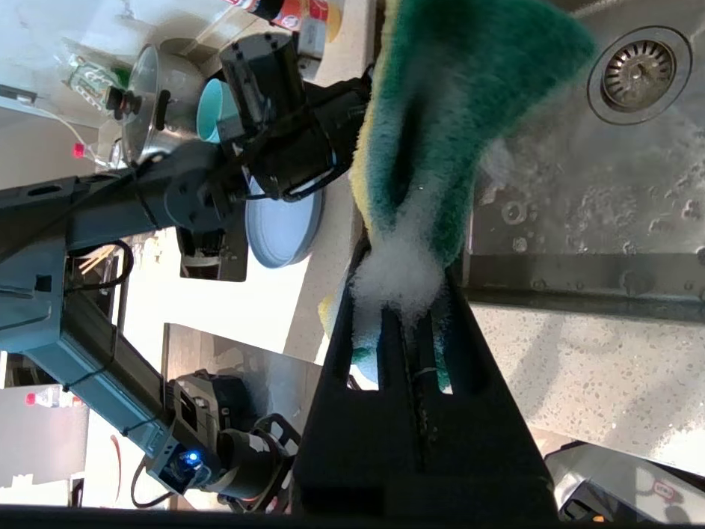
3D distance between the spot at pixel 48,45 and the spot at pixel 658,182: 120.7 centimeters
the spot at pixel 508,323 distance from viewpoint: 44.4 centimeters
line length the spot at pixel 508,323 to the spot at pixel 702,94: 33.2 centimeters
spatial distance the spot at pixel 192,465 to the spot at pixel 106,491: 107.0 centimeters
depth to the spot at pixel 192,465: 60.7 centimeters
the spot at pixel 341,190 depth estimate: 64.6 centimeters
